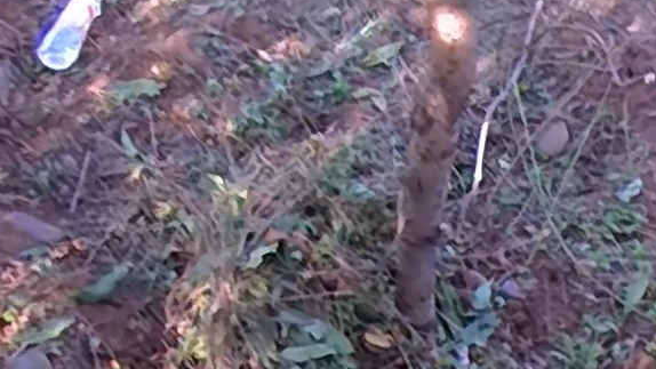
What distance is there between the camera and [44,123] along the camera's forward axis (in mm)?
1436

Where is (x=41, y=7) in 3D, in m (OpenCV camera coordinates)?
(-0.561, -0.349, 1.660)

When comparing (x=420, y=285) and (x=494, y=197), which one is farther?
(x=494, y=197)

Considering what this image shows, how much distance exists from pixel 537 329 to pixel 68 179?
2.644ft

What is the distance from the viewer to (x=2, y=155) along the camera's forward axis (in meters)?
1.380

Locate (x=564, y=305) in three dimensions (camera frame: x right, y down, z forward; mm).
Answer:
(368, 189, 1185)

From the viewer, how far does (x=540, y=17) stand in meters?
1.611

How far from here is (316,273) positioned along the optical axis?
3.619 ft

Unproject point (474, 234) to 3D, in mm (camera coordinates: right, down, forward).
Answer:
(244, 84, 1280)

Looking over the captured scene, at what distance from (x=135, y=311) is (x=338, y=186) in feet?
1.130

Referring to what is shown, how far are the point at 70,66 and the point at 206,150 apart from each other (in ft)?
0.959

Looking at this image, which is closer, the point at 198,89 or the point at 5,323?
the point at 5,323

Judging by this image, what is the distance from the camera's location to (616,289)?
3.849ft

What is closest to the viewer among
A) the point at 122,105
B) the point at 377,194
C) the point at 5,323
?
the point at 5,323

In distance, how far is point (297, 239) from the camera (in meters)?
1.132

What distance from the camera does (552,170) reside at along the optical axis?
137.8 cm

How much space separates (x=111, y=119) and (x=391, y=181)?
20.88 inches

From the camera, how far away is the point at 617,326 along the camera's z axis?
113.3 cm

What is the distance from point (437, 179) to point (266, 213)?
0.930ft

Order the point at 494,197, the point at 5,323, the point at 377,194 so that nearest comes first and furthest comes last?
the point at 5,323 → the point at 377,194 → the point at 494,197

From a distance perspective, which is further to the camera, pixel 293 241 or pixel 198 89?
pixel 198 89

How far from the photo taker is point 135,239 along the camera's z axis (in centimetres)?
127.6

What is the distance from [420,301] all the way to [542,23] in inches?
29.63
